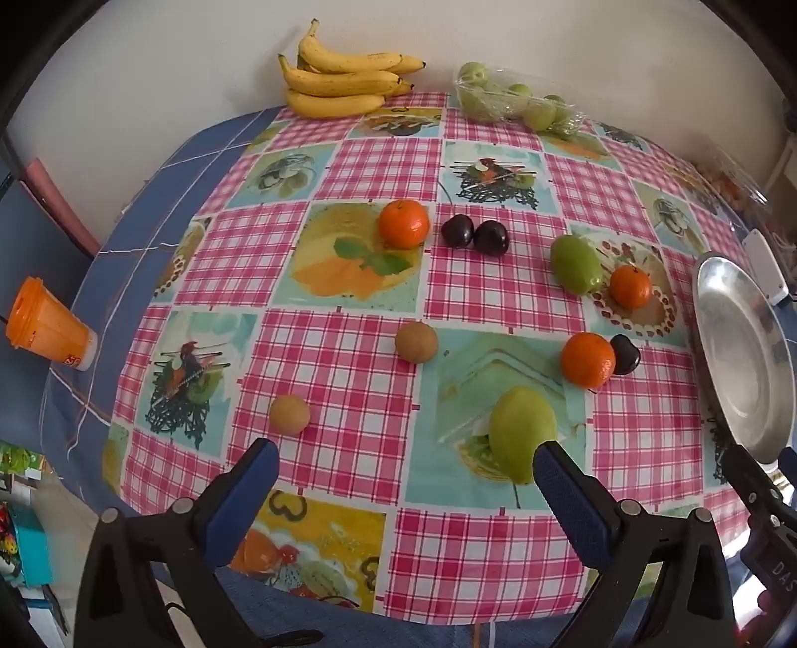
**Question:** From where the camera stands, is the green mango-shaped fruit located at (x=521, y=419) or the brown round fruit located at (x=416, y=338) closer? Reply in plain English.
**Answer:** Of the two, the green mango-shaped fruit located at (x=521, y=419) and the brown round fruit located at (x=416, y=338), the one nearest the camera is the green mango-shaped fruit.

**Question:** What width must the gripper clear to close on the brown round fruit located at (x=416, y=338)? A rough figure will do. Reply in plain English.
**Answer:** Width-wise, the brown round fruit located at (x=416, y=338) comes in at 1 in.

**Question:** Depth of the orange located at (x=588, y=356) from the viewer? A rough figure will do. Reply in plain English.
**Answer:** The depth of the orange located at (x=588, y=356) is 6 in.

